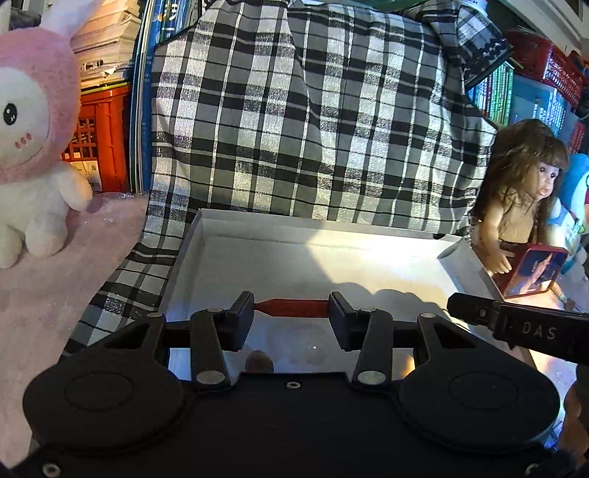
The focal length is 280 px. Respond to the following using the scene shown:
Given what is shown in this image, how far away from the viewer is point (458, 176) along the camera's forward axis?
0.948ft

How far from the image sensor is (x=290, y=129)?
9.89 inches

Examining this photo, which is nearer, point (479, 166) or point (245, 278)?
point (245, 278)

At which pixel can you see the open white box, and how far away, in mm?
(257, 235), 270 mm

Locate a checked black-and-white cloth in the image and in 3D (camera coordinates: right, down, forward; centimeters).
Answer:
[312,120], at (2.0, -10.9, 25.5)

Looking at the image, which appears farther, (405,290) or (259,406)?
(405,290)

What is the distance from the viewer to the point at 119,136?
26.6 centimetres

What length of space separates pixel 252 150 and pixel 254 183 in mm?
34

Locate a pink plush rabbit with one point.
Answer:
(32, 147)

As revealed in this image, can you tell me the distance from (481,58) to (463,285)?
0.265 metres

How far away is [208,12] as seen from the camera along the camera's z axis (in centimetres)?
20.0

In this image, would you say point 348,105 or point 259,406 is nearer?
point 259,406

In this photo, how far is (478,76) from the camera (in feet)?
0.727

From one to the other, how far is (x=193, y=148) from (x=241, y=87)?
76mm

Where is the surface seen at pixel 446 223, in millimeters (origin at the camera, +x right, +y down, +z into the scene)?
(187, -10, 298)

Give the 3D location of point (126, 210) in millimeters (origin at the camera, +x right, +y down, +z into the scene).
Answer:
(-195, -24, 280)

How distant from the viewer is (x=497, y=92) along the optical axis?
0.338m

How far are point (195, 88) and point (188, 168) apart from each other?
8.1 centimetres

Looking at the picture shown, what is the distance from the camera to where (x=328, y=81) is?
0.826 ft

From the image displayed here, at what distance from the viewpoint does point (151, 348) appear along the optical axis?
6.8 centimetres
